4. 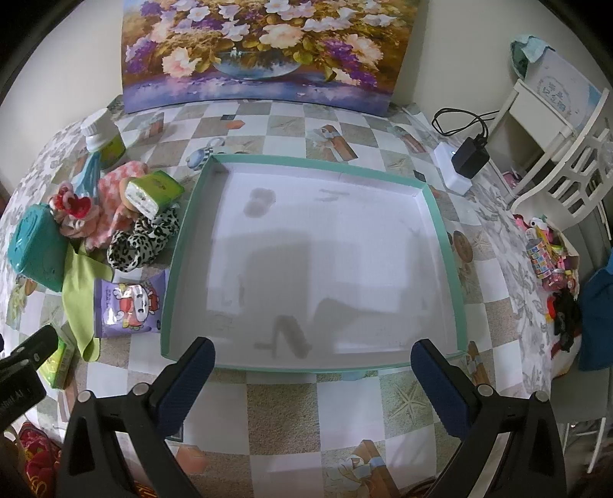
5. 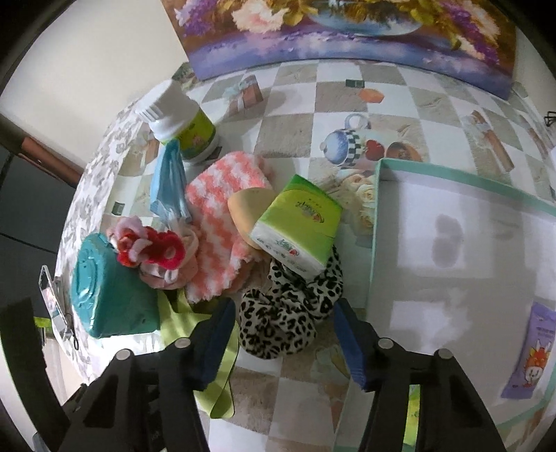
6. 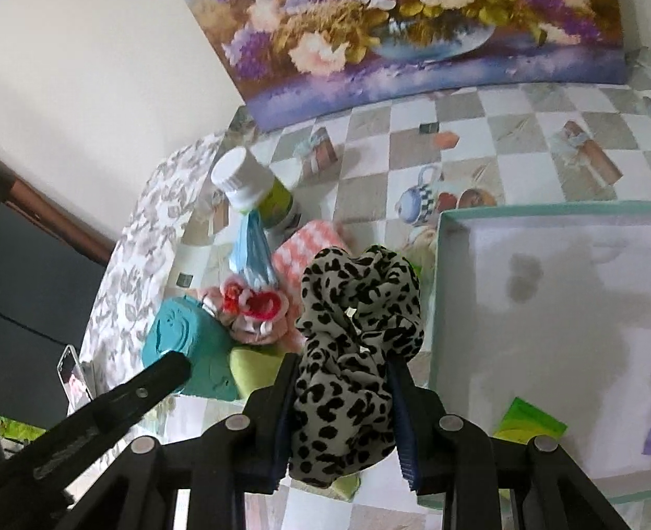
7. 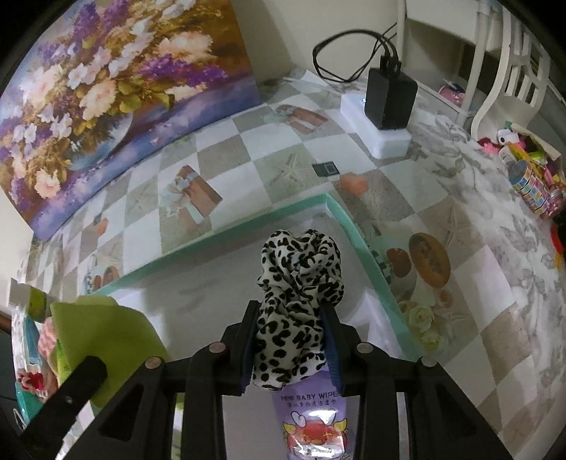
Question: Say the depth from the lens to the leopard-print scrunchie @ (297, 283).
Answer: Approx. 119 mm

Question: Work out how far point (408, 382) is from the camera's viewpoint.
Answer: Approx. 61 mm

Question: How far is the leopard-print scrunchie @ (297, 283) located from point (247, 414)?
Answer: Approx. 115 mm

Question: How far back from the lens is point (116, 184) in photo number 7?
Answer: Approx. 275 mm

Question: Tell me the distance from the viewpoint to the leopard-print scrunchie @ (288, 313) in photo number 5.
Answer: Approx. 127 mm

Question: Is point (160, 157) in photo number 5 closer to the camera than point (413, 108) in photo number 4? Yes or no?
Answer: Yes

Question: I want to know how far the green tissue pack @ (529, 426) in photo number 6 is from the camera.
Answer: Approx. 161 mm

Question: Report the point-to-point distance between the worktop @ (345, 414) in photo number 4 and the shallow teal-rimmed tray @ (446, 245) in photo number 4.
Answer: Approx. 225 mm

